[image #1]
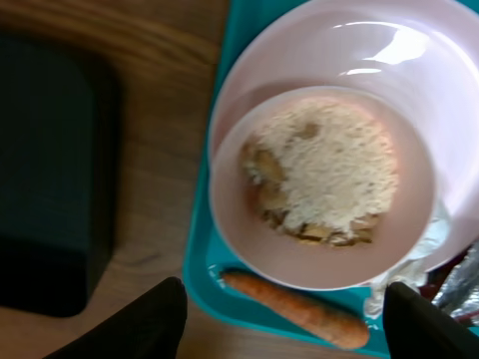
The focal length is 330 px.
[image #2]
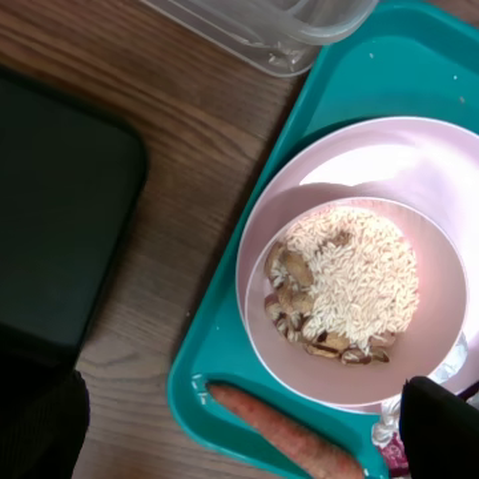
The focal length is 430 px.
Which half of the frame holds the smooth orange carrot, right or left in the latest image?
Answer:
right
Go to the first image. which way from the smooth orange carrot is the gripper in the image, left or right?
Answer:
left
